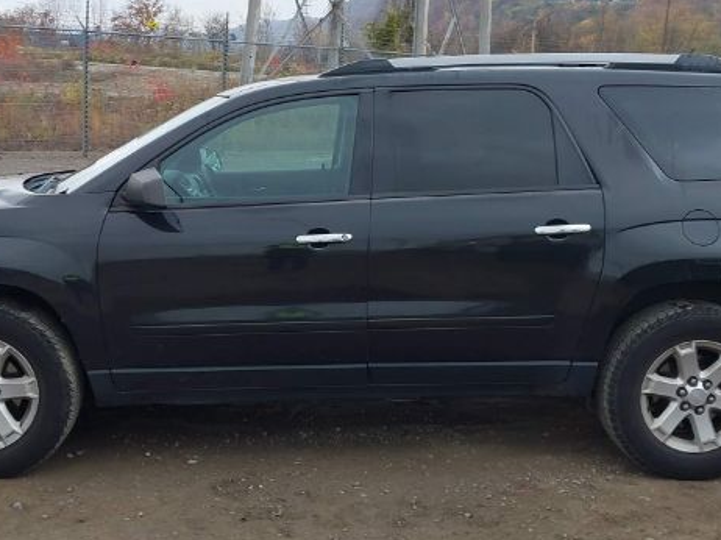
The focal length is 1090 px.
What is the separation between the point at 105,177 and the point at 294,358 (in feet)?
3.83

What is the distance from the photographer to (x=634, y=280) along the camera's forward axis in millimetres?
4811

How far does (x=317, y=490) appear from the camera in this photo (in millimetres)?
4715

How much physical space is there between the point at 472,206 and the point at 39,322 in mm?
1951

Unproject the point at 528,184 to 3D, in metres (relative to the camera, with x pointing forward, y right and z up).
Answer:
(4.88, 0.75, 0.38)

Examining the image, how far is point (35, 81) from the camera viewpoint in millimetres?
18644

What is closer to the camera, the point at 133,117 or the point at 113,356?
the point at 113,356

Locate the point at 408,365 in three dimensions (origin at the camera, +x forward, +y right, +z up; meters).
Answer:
(4.87, 0.21, -0.43)

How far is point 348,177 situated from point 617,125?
1.25 metres

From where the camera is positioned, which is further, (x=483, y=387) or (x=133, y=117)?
(x=133, y=117)

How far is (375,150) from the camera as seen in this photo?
4.90m

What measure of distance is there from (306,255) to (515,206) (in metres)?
0.95

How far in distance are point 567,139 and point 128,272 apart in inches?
80.4

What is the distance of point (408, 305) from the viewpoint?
4.79 metres

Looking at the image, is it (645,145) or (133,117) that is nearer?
(645,145)

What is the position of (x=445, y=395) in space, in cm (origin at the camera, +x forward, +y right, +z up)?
(496, 39, -57)

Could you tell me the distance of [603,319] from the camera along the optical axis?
15.9 feet

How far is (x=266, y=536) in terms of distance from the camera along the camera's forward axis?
169 inches

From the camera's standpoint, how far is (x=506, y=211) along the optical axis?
4809mm

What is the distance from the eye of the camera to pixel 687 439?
193 inches

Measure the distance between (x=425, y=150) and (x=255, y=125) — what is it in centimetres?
79
